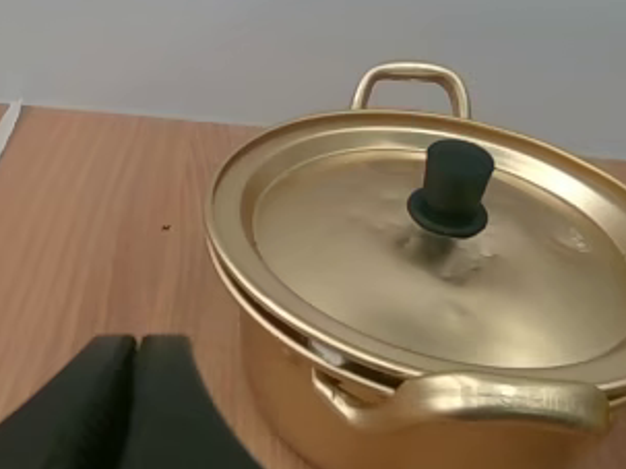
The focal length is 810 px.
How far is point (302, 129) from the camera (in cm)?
34.1
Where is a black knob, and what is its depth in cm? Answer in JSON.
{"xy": [445, 207], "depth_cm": 27.4}
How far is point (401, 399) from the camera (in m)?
0.207
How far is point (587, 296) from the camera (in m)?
0.259
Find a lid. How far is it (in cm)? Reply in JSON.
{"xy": [422, 242], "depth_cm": 27.0}
